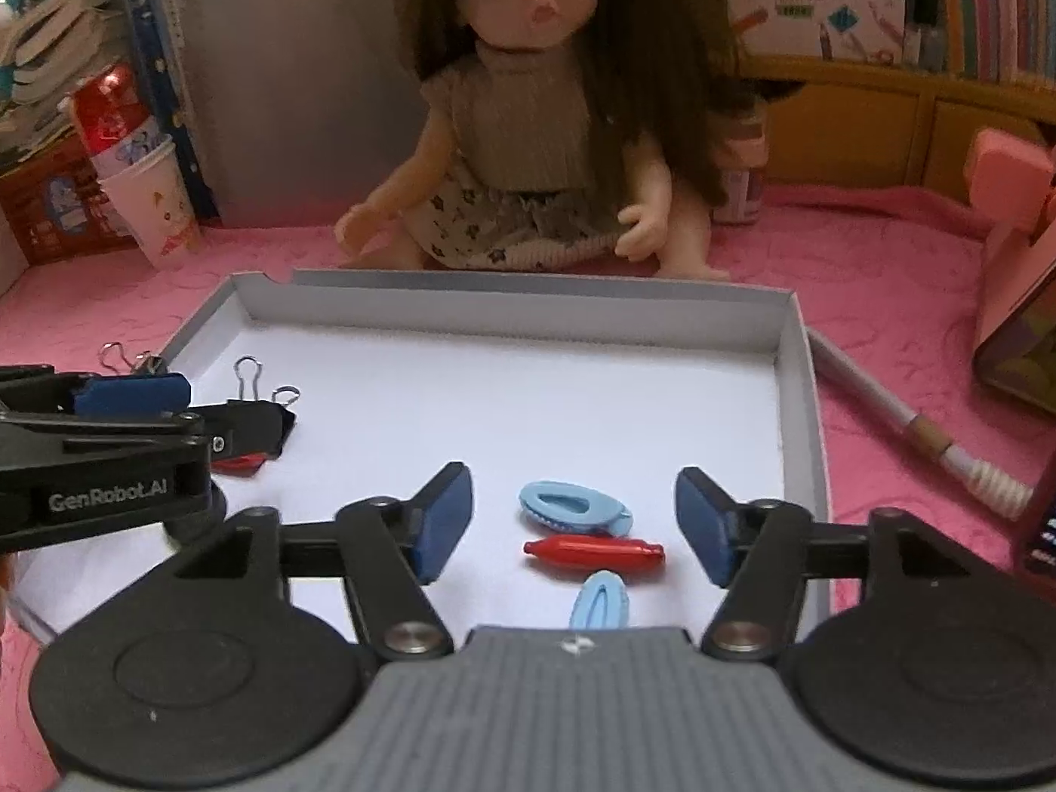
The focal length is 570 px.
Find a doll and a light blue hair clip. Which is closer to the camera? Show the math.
Doll: pixel (558, 41), depth ≈ 24.3 cm
Light blue hair clip: pixel (567, 507), depth ≈ 18.6 cm
Depths: 18.6 < 24.3
Answer: light blue hair clip
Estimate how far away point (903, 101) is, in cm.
29.2
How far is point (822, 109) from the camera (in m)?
0.31
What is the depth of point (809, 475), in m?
0.16
